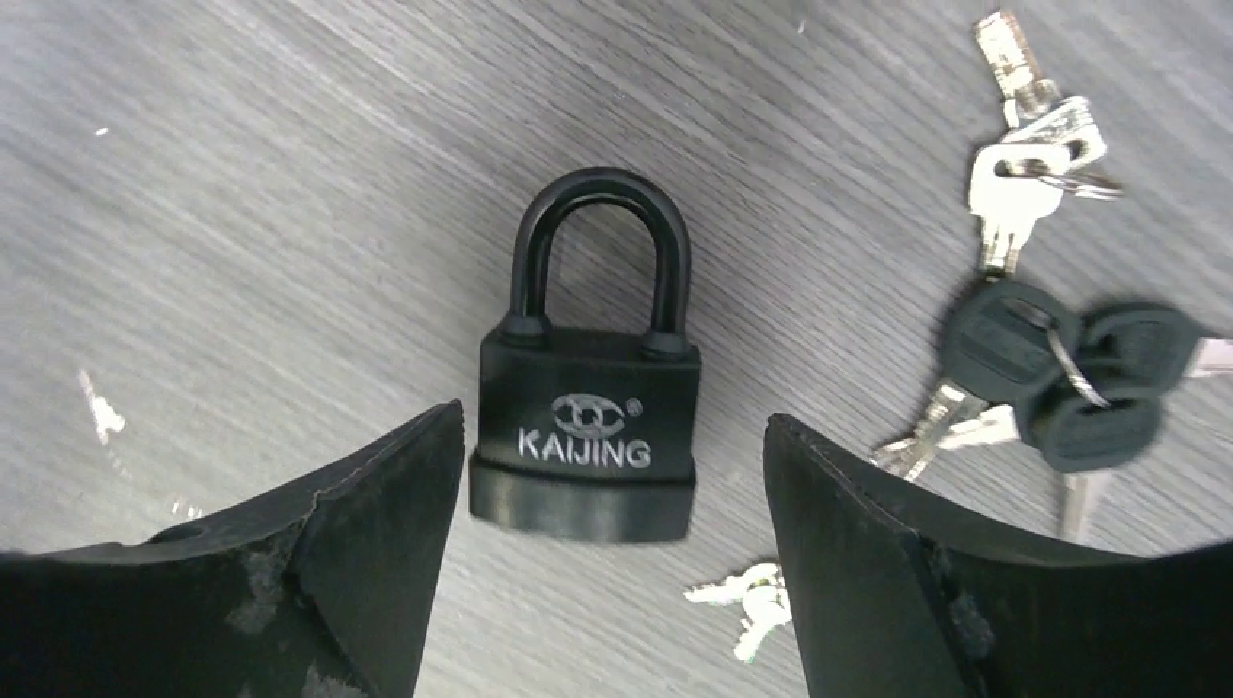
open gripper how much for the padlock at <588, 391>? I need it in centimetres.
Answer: Roughly 5.1 centimetres
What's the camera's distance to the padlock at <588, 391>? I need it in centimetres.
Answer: Roughly 14.5 centimetres
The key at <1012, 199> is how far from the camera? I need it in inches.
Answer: Roughly 5.7 inches
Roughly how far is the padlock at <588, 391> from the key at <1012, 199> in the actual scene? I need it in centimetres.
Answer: Roughly 10.9 centimetres
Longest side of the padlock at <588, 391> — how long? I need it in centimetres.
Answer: Roughly 8.8 centimetres
